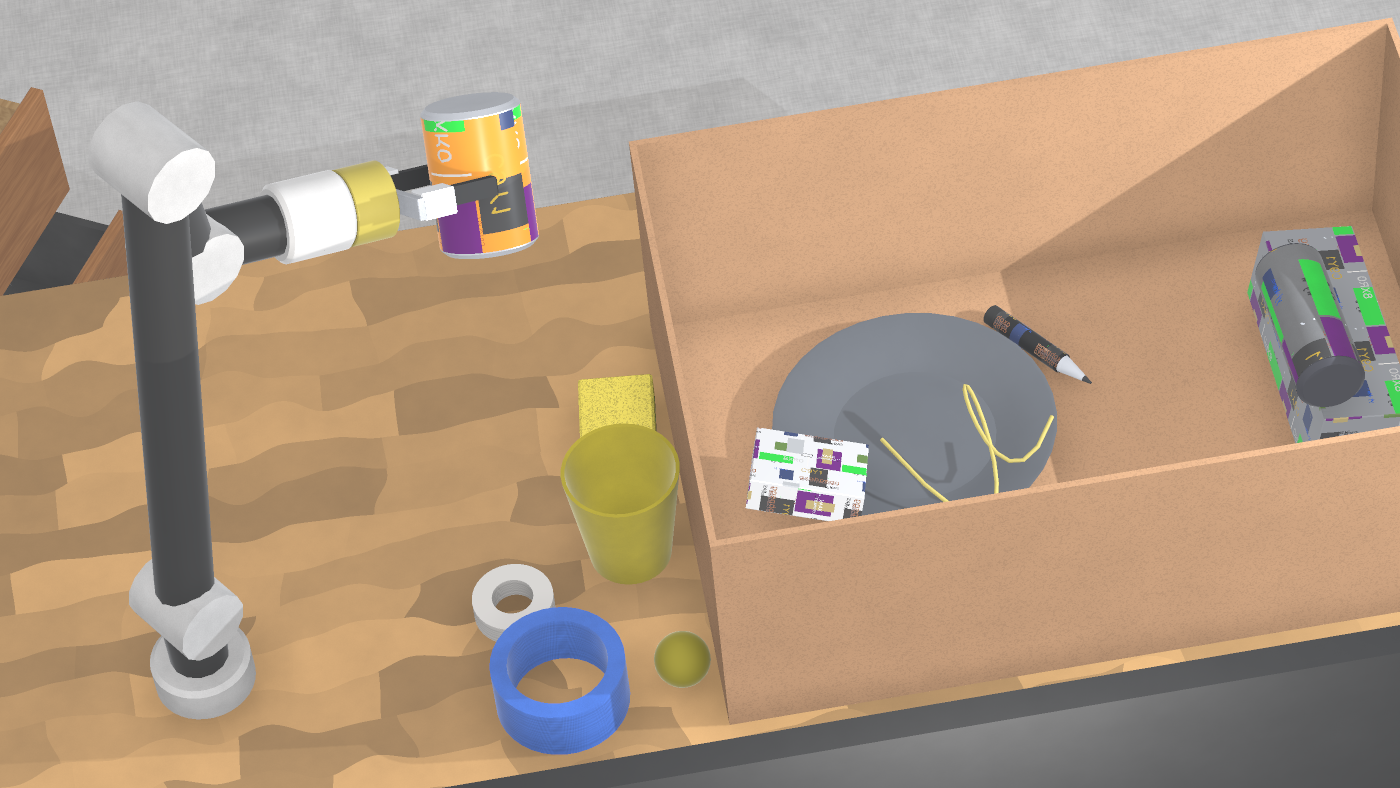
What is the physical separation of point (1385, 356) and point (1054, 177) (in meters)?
0.301

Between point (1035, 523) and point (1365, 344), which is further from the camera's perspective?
point (1365, 344)

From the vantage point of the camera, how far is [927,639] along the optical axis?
3.140 meters

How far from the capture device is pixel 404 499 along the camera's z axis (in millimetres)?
3342

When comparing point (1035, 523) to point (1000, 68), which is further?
point (1000, 68)

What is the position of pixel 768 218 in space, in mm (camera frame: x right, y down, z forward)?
(54, -138, 3353)

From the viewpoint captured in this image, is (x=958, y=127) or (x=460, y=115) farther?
(x=958, y=127)

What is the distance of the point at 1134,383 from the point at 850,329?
0.229 meters

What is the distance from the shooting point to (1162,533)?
3086 mm

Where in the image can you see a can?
[475, 153]

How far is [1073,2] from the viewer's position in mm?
4769

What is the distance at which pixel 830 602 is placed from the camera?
10.127ft

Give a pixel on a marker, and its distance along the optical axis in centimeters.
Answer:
(1032, 343), 337.5 centimeters

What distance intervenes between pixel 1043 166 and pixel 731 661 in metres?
0.508

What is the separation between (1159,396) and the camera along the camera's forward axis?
10.998 feet

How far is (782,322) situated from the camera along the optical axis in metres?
3.427

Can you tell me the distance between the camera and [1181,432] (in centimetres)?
332.8

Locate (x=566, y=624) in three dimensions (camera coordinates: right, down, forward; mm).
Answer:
(-100, 173, 3199)

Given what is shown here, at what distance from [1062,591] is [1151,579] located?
0.067 meters
